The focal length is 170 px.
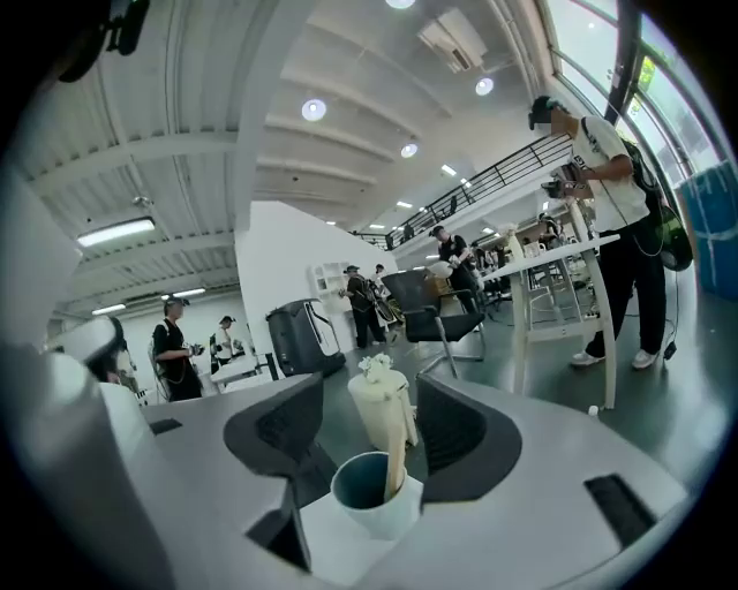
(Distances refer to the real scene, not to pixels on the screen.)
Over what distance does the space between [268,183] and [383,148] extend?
13.740 ft

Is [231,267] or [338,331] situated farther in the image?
[231,267]

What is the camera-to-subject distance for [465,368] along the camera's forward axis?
1237mm

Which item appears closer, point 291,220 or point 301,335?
point 301,335

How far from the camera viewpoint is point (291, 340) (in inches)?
74.85

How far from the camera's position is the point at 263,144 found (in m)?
3.599

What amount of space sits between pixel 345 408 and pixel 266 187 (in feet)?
22.773

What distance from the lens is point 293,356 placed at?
188.5 cm

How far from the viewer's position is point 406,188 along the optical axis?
5995 mm

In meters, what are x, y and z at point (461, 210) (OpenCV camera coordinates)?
(2.750, -2.398, 4.597)

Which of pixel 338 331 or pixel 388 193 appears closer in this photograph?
pixel 338 331

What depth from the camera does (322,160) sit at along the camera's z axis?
5005 millimetres

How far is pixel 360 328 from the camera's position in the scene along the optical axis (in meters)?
3.057

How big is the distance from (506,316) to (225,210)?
165.62 inches

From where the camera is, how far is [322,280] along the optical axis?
11.385 feet

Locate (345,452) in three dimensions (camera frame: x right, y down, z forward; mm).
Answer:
(-125, 830, 698)

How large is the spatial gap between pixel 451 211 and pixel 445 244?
3.763 m

